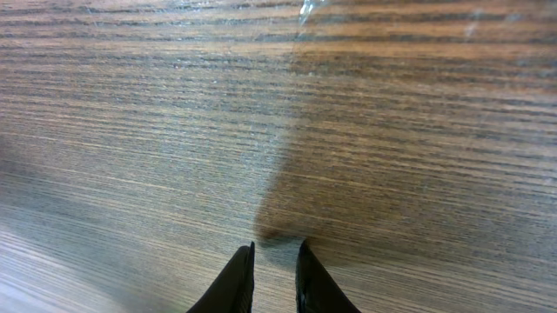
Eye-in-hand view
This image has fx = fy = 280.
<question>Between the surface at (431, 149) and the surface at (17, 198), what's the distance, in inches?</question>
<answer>7.2 inches.</answer>
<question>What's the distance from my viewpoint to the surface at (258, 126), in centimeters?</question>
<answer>7.0 centimeters.</answer>
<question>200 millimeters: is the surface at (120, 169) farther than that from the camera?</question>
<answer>No.</answer>
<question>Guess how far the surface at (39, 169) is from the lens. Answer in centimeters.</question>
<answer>11.6 centimeters.</answer>
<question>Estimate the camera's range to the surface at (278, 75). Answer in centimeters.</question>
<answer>6.1 centimeters.</answer>
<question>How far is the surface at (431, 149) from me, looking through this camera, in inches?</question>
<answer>2.4 inches.</answer>
